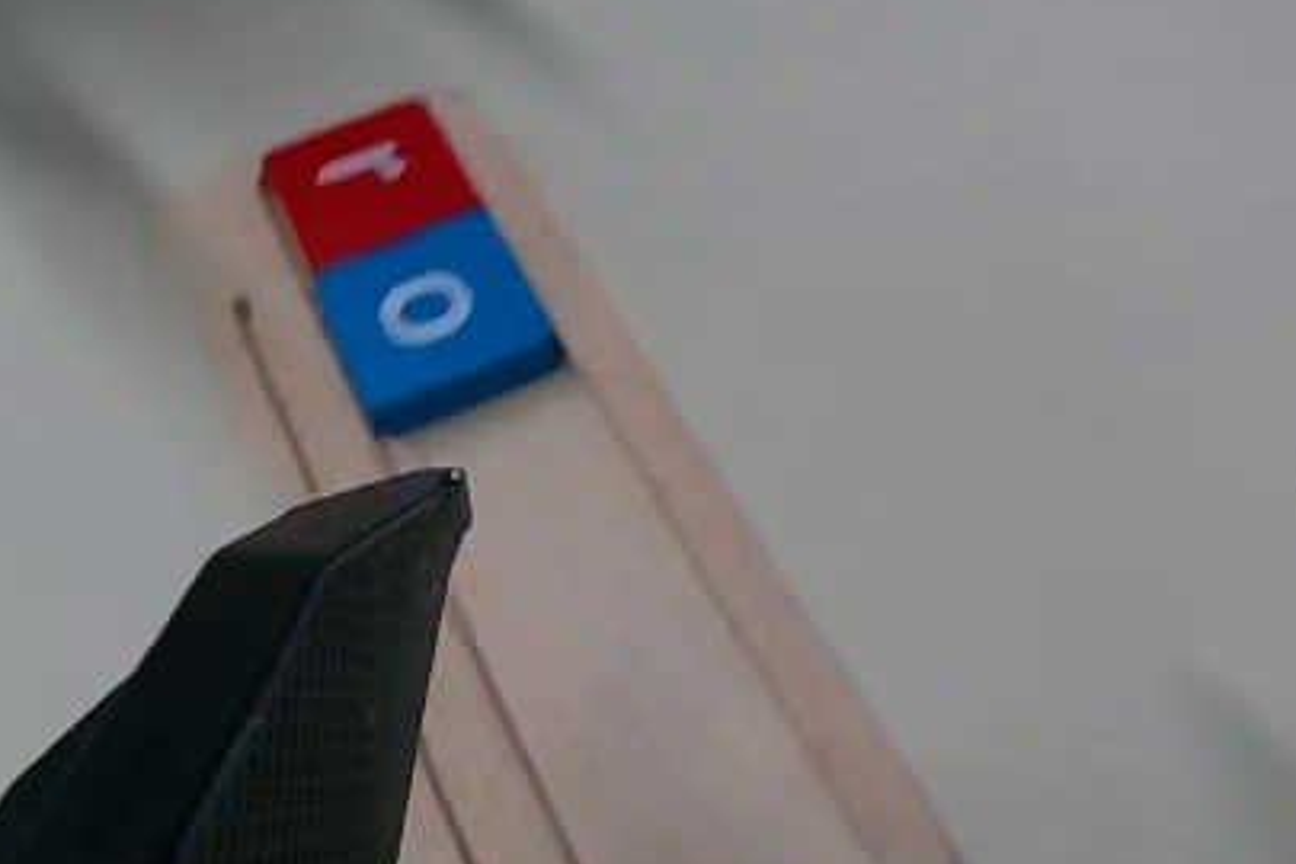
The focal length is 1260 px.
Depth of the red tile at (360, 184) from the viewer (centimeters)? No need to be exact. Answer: Approximately 22 cm.
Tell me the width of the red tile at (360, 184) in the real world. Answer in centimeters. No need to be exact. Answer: Approximately 3 cm.
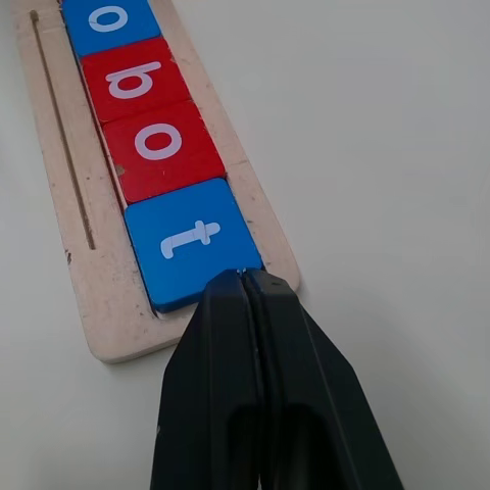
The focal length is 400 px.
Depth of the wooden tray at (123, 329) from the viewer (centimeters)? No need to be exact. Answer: Approximately 10 cm.
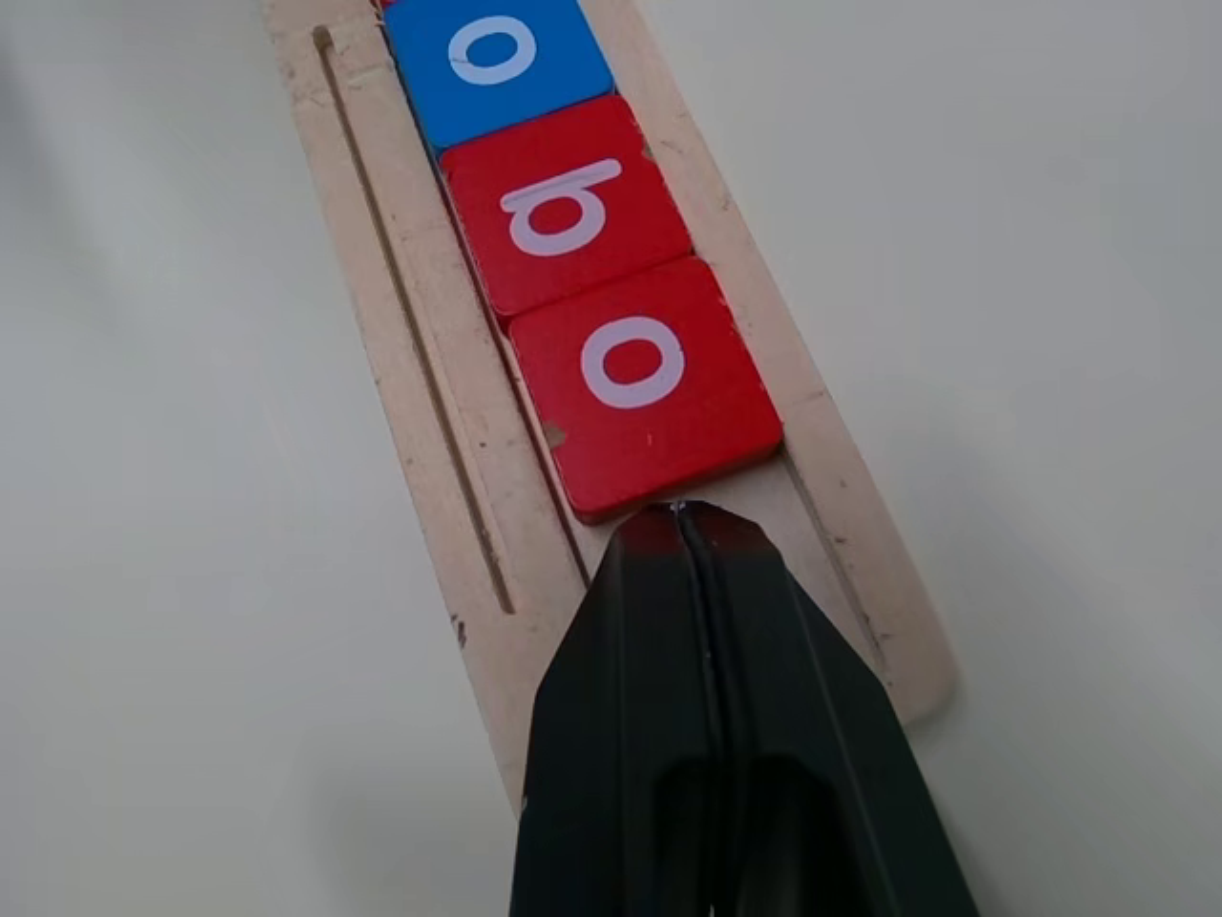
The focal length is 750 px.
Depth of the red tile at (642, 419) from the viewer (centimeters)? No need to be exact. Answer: Approximately 10 cm.
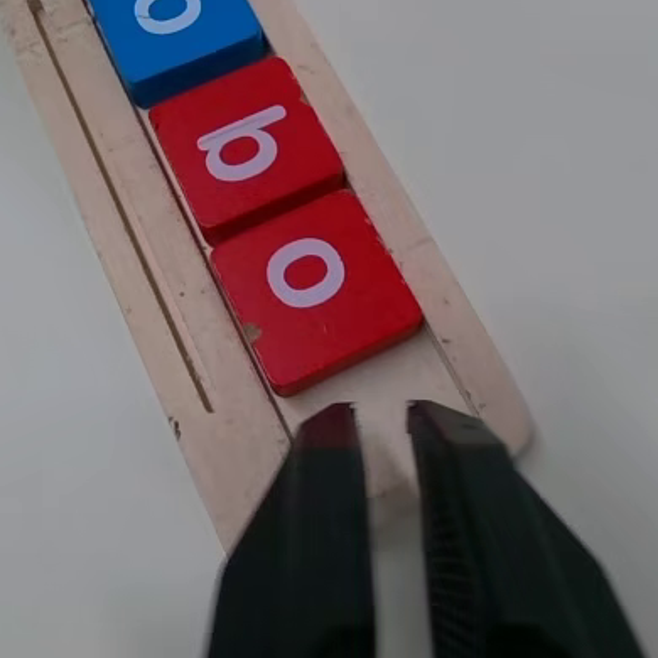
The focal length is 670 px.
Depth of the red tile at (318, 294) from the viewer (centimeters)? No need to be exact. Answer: Approximately 12 cm.
